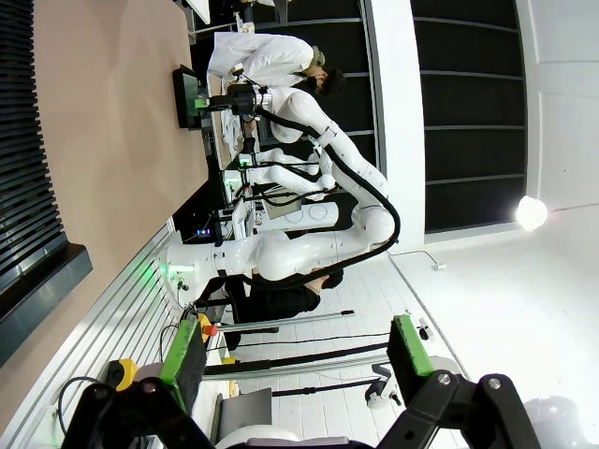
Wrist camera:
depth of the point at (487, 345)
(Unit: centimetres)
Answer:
306.5
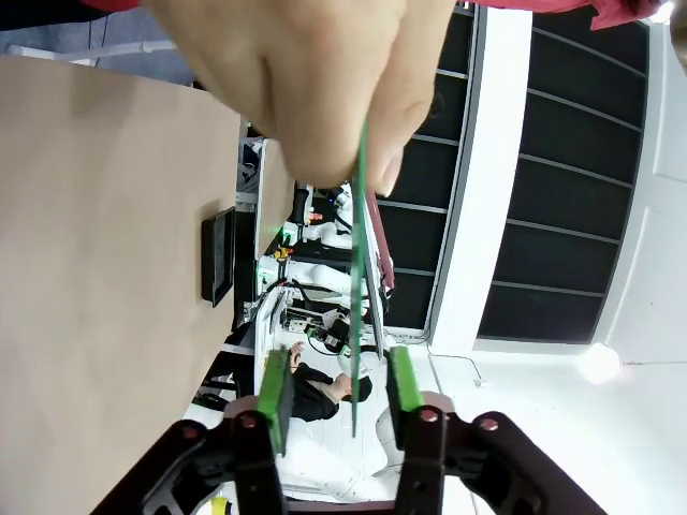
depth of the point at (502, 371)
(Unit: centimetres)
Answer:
483.8
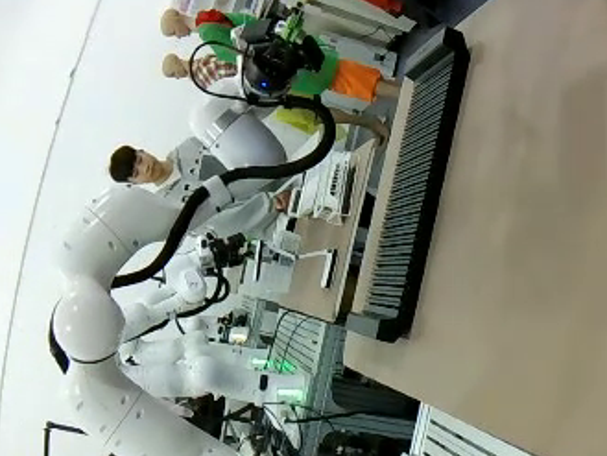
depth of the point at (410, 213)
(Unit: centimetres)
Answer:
98.6
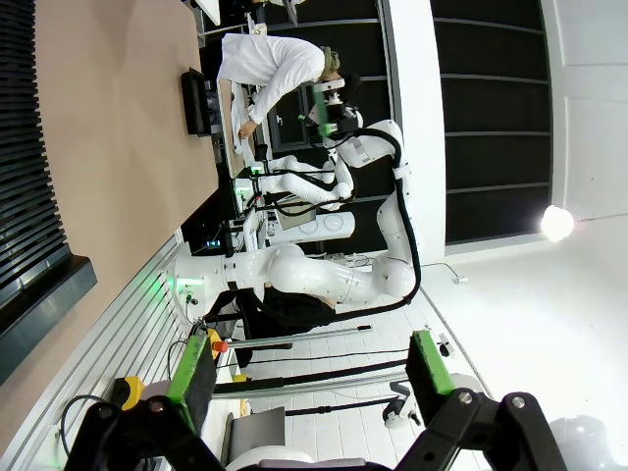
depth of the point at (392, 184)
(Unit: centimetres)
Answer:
516.2
